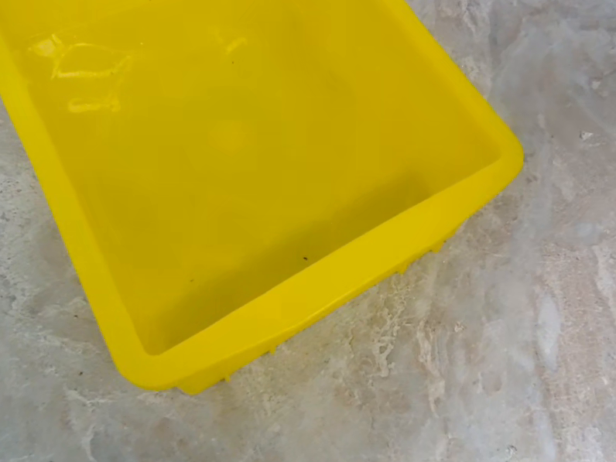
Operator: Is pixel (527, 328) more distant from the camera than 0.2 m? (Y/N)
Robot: Y
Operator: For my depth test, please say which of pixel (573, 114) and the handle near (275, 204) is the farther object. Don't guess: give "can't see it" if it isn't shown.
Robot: can't see it
